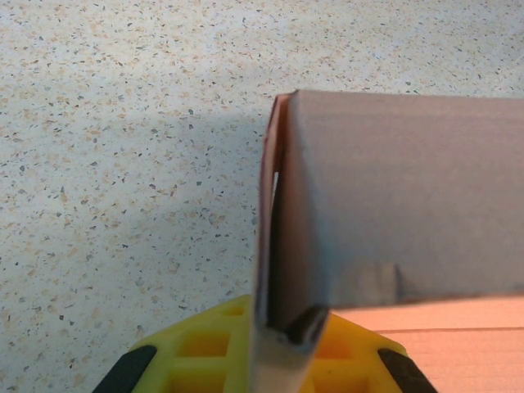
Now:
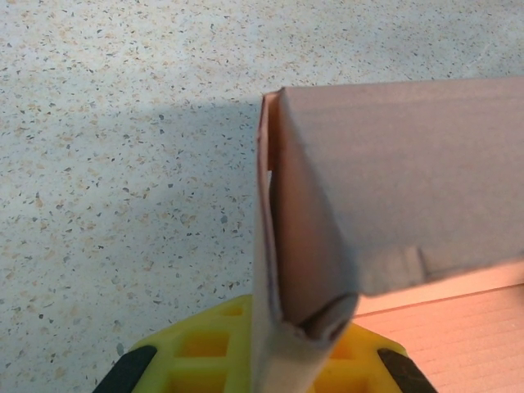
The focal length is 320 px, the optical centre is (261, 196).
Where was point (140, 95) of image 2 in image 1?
[169, 89]
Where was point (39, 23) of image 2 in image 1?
[71, 16]
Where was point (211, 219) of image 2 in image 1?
[241, 219]
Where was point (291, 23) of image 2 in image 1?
[325, 17]
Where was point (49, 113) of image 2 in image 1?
[77, 106]
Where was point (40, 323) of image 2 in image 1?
[60, 325]
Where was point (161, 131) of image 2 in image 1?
[190, 126]
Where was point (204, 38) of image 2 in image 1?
[235, 32]
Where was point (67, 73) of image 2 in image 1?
[96, 66]
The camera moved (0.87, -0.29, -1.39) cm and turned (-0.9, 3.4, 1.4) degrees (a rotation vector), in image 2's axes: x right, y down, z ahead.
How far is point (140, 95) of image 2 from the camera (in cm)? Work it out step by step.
Match in image 1: (169, 89)
Lens distortion: small
With the camera's turn undone = (169, 89) rotated by (0.9, -3.4, -1.4) degrees = (145, 84)
Shift in y = 84 − 95 = -11 px
Pixels from centre = 84 − 196 = -112 px
Depth = (focal length × move down − pixels from centre × move ahead) / shift = (320 × (-0.29) − (-112) × (-1.39)) / (-11) = (-92.8 − 155.68) / (-11) = -248.48 / (-11) = 22.6 cm
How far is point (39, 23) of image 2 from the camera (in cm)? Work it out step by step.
Match in image 1: (71, 16)
Lens distortion: small
With the camera's turn undone = (71, 16) rotated by (0.9, -3.4, -1.4) degrees = (38, 7)
Shift in y = 7 − 23 = -16 px
Pixels from centre = 7 − 196 = -189 px
Depth = (focal length × move down − pixels from centre × move ahead) / shift = (320 × (-0.29) − (-189) × (-1.39)) / (-16) = (-92.8 − 262.71) / (-16) = -355.51 / (-16) = 22.2 cm
